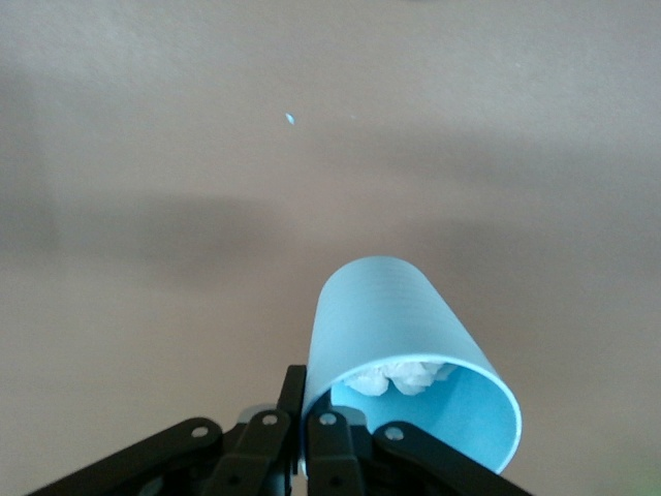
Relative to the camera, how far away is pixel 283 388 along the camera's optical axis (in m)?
0.142

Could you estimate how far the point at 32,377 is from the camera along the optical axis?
0.381m

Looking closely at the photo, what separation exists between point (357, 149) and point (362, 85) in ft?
0.158

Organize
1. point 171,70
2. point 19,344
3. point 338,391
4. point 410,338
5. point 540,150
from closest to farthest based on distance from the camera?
point 410,338
point 338,391
point 171,70
point 540,150
point 19,344

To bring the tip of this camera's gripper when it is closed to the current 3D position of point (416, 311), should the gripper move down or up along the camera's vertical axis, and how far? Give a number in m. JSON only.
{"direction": "up", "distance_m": 0.042}

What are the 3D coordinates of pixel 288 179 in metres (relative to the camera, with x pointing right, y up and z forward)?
(-0.037, 0.060, 0.328)

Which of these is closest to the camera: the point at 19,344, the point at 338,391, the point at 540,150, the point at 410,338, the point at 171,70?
the point at 410,338

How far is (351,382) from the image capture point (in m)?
0.176

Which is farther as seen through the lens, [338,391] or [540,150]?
[540,150]

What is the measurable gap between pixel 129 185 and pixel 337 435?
0.937 ft

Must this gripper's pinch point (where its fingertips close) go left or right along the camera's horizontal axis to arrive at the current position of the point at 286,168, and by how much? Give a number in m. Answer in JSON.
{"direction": "left", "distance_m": 0.028}

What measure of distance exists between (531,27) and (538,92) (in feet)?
0.157

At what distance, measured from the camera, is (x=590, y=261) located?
0.380m

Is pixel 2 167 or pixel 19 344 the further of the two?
pixel 19 344

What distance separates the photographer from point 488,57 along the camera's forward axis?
0.305 m

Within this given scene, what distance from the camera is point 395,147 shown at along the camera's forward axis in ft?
1.066

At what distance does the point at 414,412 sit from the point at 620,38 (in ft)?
1.078

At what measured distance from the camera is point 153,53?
28.6 centimetres

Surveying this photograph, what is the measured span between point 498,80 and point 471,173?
7.4 cm

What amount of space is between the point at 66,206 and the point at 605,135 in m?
0.450

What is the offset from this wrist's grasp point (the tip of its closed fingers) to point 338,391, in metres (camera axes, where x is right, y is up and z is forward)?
(0.012, 0.001, 0.014)

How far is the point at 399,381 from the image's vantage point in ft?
0.567

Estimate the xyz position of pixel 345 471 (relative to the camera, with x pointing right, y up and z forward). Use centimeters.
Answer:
(0.3, -5.0, 9.0)

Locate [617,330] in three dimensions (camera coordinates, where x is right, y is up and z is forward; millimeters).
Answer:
(295, -81, 413)

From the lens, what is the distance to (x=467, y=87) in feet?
1.022

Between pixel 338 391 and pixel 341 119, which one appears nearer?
pixel 338 391

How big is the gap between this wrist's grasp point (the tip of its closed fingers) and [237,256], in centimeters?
20.9
